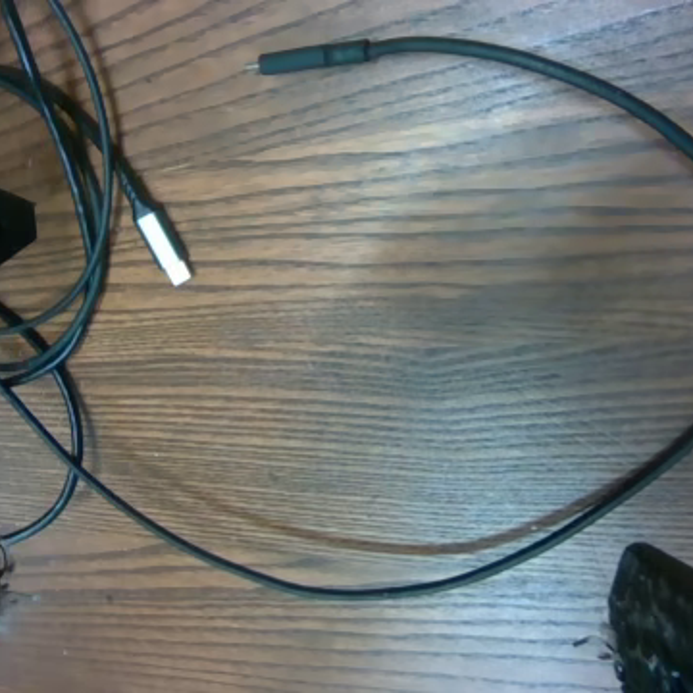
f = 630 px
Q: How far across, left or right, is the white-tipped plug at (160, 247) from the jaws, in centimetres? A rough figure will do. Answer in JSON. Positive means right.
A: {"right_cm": -6}
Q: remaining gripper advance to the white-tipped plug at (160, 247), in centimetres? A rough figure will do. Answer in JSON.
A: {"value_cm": 16}
